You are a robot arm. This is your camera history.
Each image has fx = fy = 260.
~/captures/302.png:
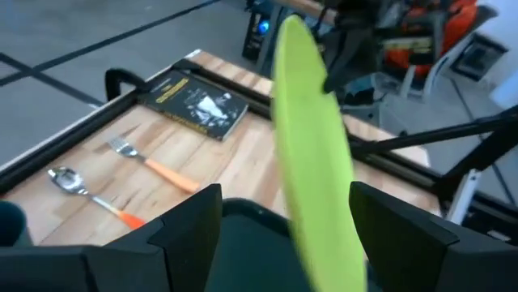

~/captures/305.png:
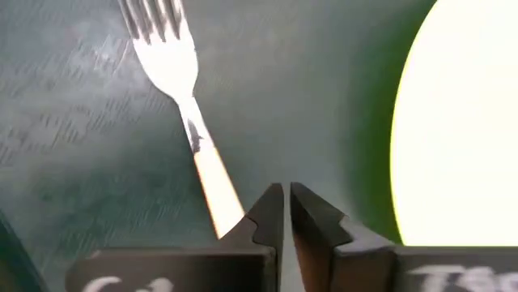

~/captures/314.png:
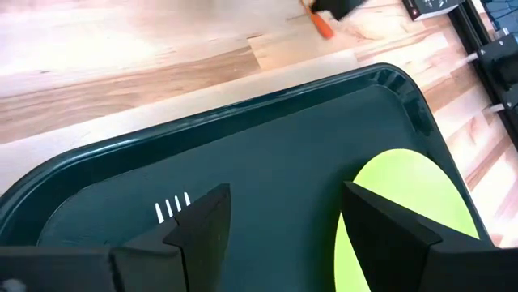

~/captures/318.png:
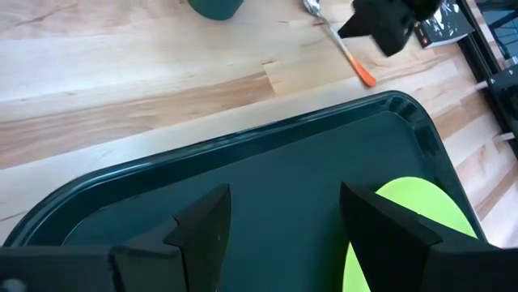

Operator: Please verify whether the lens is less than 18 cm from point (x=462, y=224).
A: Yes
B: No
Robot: B
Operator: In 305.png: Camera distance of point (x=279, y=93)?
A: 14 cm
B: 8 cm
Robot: A
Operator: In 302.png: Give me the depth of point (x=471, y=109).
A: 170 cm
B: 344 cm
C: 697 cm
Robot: B
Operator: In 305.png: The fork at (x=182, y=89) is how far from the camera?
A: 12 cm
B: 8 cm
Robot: A
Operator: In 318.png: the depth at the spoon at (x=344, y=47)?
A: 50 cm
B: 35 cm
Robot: B
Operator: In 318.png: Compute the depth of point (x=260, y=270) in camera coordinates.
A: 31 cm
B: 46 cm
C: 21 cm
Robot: C
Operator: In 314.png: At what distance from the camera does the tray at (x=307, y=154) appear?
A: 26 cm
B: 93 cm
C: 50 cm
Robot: A
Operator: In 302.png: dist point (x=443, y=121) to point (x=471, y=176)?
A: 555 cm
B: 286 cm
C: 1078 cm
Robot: B
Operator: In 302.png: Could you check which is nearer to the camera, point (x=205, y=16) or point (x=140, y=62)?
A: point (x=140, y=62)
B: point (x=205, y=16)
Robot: A
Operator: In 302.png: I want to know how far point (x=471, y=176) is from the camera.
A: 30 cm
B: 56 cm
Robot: B
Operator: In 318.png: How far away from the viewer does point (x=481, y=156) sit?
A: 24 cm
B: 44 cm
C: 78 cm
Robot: B
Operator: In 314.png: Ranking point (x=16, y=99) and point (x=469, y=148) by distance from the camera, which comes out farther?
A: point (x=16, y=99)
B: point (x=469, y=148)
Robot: B
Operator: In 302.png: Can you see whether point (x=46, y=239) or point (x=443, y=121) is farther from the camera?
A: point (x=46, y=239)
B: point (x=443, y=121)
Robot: B
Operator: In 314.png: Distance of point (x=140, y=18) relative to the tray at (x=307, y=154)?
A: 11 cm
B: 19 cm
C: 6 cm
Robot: B
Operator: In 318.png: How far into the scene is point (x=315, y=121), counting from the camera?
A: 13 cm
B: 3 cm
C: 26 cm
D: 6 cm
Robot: C
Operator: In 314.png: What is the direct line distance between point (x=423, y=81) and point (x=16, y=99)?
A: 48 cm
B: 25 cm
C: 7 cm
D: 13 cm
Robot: A
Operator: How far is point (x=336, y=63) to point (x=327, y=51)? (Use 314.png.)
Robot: 2 cm.
